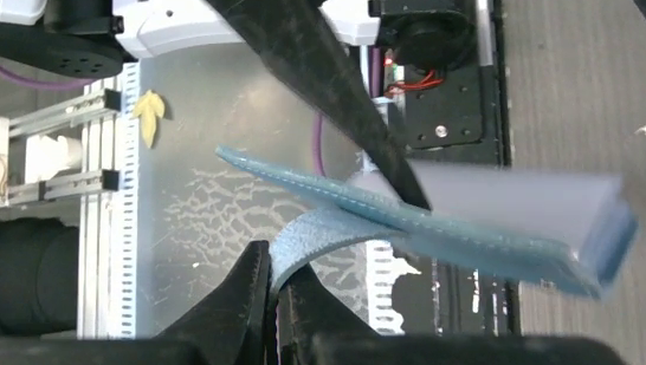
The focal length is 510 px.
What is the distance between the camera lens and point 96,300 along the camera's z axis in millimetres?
708

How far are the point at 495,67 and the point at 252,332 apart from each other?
447 millimetres

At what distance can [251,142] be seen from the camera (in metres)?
0.59

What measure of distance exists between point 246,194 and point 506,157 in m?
0.28

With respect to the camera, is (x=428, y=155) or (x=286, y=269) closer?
(x=286, y=269)

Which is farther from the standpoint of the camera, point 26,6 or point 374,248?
point 374,248

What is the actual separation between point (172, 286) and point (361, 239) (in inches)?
22.32

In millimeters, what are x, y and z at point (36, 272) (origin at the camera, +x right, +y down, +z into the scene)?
(-482, 151, 819)

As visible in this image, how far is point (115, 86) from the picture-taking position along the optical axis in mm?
726

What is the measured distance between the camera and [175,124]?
0.66m

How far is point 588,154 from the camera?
42.9 centimetres

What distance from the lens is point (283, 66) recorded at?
4.61 inches

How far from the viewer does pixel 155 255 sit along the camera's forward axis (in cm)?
65.7

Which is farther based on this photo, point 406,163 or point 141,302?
point 141,302

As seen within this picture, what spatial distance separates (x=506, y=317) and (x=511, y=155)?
5.47 inches

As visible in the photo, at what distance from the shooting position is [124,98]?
71.5 cm

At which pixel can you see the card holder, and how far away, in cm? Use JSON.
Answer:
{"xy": [450, 234], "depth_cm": 11.8}

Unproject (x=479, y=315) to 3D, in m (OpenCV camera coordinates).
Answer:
(0.136, 0.117, 0.456)
